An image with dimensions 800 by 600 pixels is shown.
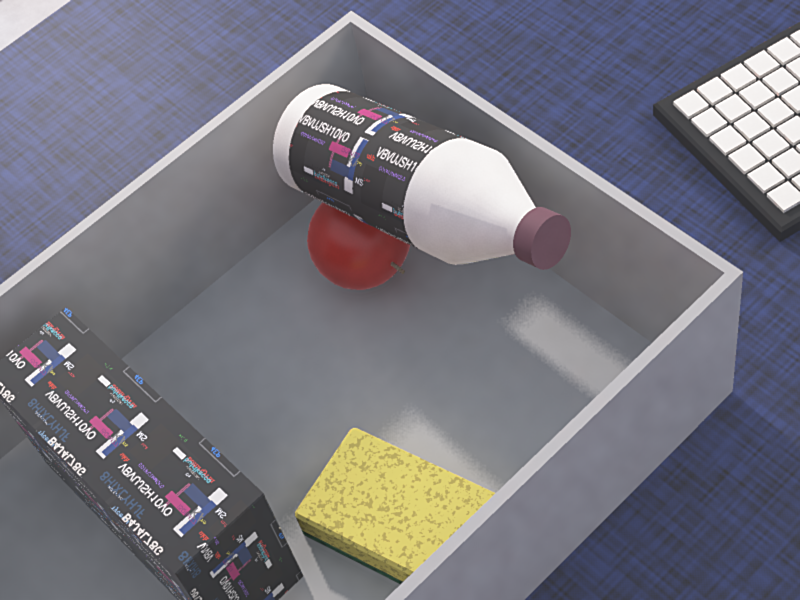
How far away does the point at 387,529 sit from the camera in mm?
810

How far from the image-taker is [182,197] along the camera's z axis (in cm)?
88.4

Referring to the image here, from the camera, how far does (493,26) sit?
1051 millimetres

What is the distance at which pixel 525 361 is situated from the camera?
2.913ft

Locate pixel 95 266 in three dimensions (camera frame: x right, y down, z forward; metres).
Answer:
(-0.177, -0.019, 0.863)

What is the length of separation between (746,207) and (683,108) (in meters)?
0.081

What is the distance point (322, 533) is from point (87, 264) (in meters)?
0.206

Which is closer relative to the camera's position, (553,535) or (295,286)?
(553,535)

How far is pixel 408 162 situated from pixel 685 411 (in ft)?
0.675

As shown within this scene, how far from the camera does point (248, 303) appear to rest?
3.085ft

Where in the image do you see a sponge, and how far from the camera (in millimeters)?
(386, 506), 818 millimeters

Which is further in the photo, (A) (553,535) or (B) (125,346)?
(B) (125,346)

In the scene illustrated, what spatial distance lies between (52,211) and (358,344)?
249mm

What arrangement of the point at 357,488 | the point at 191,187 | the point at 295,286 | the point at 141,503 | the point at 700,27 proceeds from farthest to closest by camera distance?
the point at 700,27 → the point at 295,286 → the point at 191,187 → the point at 357,488 → the point at 141,503

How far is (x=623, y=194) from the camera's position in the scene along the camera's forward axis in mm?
801

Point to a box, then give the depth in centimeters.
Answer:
(144,468), 76.3 centimeters

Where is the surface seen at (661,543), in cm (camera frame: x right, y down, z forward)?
(14.3, 13.3, 81.4)

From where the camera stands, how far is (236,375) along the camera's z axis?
911mm

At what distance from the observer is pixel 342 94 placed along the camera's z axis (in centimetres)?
86.4
